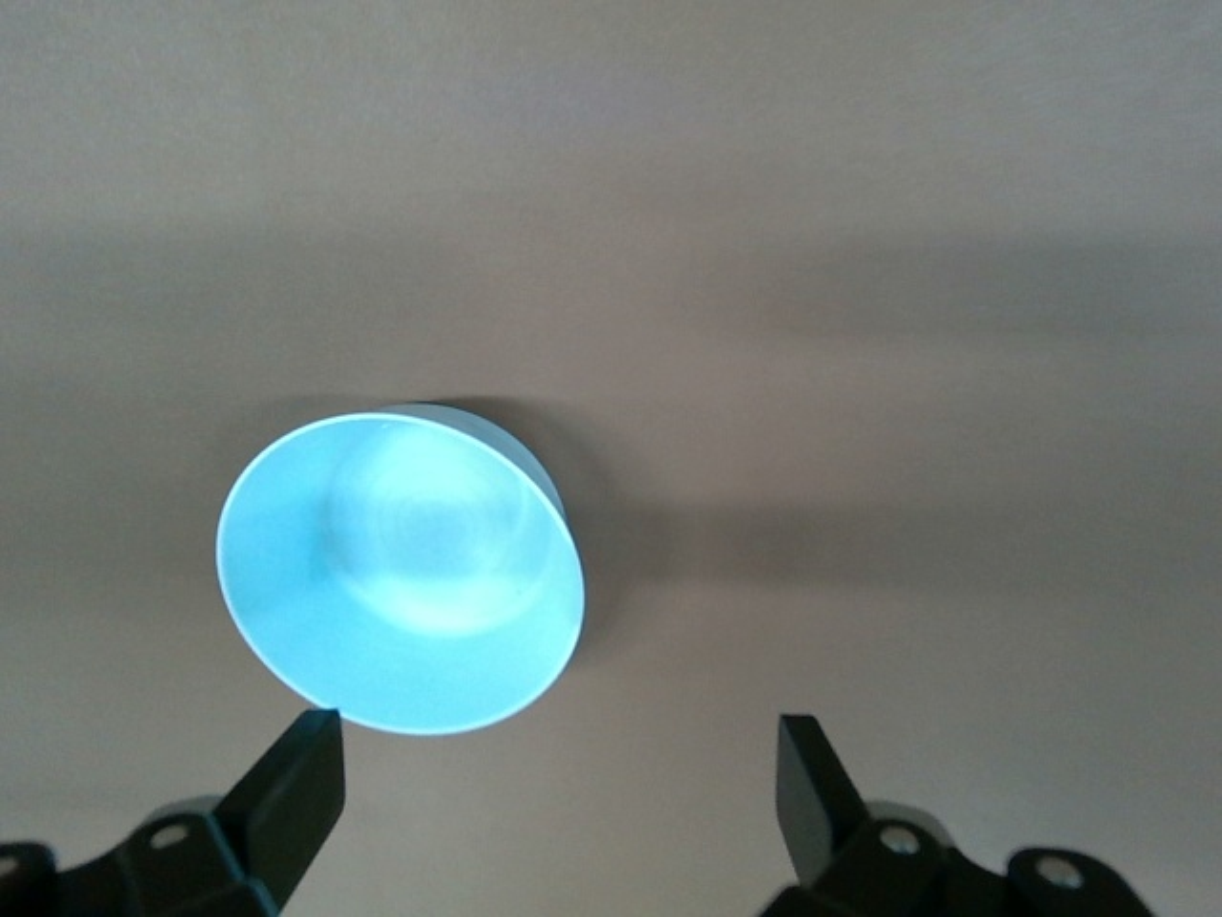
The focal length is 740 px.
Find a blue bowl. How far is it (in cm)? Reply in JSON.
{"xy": [401, 568], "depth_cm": 28.6}
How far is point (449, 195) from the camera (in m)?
0.234
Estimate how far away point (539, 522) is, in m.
0.272
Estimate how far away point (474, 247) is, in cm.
24.0
